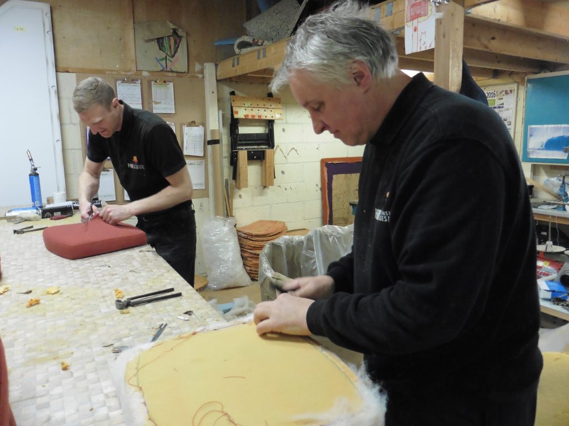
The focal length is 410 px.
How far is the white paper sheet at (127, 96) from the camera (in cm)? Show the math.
Edges: (132, 80), (132, 107)
Real size across the view ≈ 24.4 cm
Apparent size = 107 − 80 = 27 px
Depth = focal length × real size / apparent size = 410 × 24.4 / 27 = 370.5 cm
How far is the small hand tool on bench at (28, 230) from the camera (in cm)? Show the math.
Edges: (13, 233), (48, 227)
Real size across the view ≈ 18.2 cm
Apparent size = √((48 − 13)² + (233 − 227)²) = 36 px
Depth = focal length × real size / apparent size = 410 × 18.2 / 36 = 207.3 cm
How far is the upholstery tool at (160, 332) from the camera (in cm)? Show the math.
Edges: (164, 323), (153, 342)
Real size across the view ≈ 5.5 cm
Apparent size = √((164 − 153)² + (342 − 323)²) = 22 px
Depth = focal length × real size / apparent size = 410 × 5.5 / 22 = 102.5 cm
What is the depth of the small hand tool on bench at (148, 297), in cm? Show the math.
Edges: (115, 306), (181, 292)
Real size across the view ≈ 19.4 cm
Apparent size = √((181 − 115)² + (306 − 292)²) = 67 px
Depth = focal length × real size / apparent size = 410 × 19.4 / 67 = 118.7 cm
